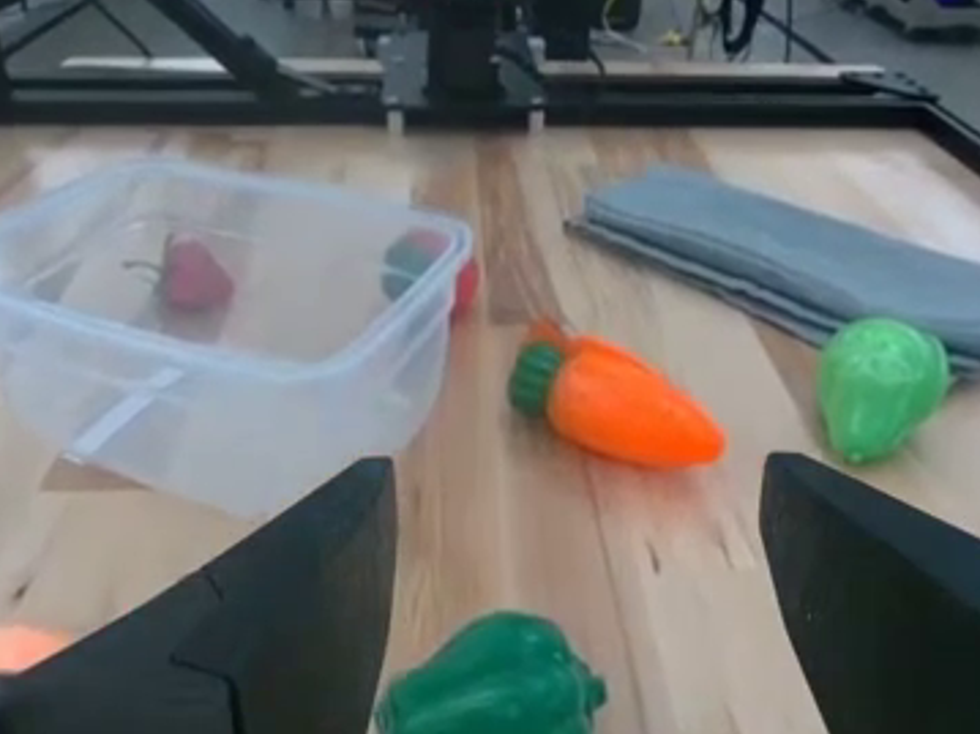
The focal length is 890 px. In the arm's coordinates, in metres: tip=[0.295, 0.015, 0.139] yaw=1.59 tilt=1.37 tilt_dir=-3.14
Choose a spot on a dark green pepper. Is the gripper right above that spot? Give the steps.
Dark green pepper: at (484, 713)
Where the gripper would land: below the picture
Gap right in the picture ≈ -0.006 m
Gap up in the picture ≈ 0.052 m
Picture right, in the arm's axes = (cos(yaw), sin(yaw)) = (cos(1.59), sin(1.59)) = (-0.019, 1.000)
Picture up, in the arm's axes = (-sin(yaw), cos(yaw)) = (-1.000, -0.019)
Move = gap right × picture right + gap up × picture up = -0.006 × (-0.019, 1.000) + 0.052 × (-1.000, -0.019) = (-0.052, -0.007) m
Target = tip + move = (0.295, 0.015) + (-0.052, -0.007) = (0.243, 0.008) m
Distance to move = √((-0.052)² + (-0.007)²) = 0.052 m
Lined up (within 0.02 m)? 0.052 ≥ 0.02, so no
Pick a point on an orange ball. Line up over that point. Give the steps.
Orange ball: at (6, 648)
Where the gripper would land: below the picture
Gap right in the picture ≈ -0.127 m
Gap up in the picture ≈ 0.064 m
Picture right, in the arm's axes = (cos(yaw), sin(yaw)) = (cos(1.59), sin(1.59)) = (-0.019, 1.000)
Picture up, in the arm's axes = (-sin(yaw), cos(yaw)) = (-1.000, -0.019)
Move = gap right × picture right + gap up × picture up = -0.127 × (-0.019, 1.000) + 0.064 × (-1.000, -0.019) = (-0.062, -0.128) m
Target = tip + move = (0.295, 0.015) + (-0.062, -0.128) = (0.233, -0.113) m
Distance to move = √((-0.062)² + (-0.128)²) = 0.142 m
Already lined up (within 0.02 m)? 0.142 ≥ 0.02, so no
